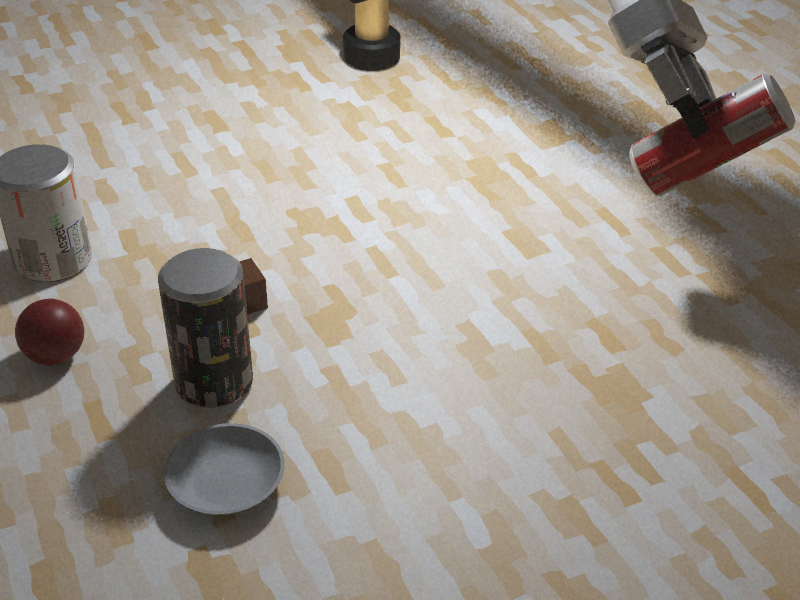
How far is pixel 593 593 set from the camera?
2.606 feet

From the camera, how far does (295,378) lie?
0.958 m

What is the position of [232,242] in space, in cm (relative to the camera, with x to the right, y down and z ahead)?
(-16.5, -5.7, 110.4)

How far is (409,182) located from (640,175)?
28.9cm

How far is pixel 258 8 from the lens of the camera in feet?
4.931

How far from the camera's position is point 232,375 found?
911mm

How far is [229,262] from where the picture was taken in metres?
0.882

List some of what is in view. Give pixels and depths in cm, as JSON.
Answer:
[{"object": "bowl", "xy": [224, 468], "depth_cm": 87.3}]

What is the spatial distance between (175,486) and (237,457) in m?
0.057

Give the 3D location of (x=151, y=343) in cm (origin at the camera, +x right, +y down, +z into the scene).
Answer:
(-21.9, 3.8, 98.9)

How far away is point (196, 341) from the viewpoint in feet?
2.877

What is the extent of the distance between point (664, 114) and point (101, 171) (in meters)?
0.641

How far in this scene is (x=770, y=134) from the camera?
3.086 feet

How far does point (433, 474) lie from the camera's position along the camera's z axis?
877mm

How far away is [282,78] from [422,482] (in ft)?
2.153

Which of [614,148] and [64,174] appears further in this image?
[614,148]

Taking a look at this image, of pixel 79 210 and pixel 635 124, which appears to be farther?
pixel 635 124
